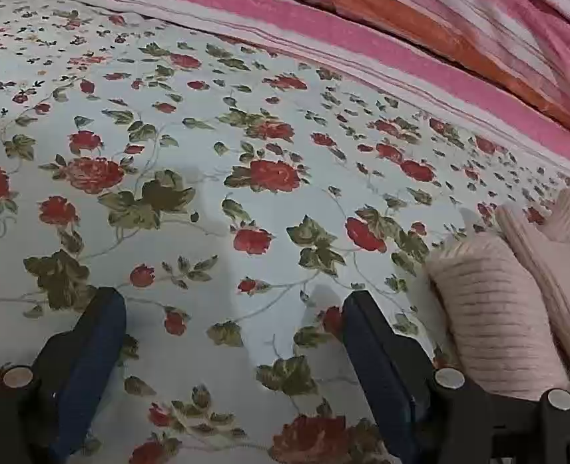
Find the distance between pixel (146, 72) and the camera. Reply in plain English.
Its depth is about 0.201 m.
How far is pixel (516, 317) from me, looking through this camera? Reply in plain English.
Estimated at 0.131 m.
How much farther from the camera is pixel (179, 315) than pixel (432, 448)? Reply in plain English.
Pixel (179, 315) sits 0.044 m further back.
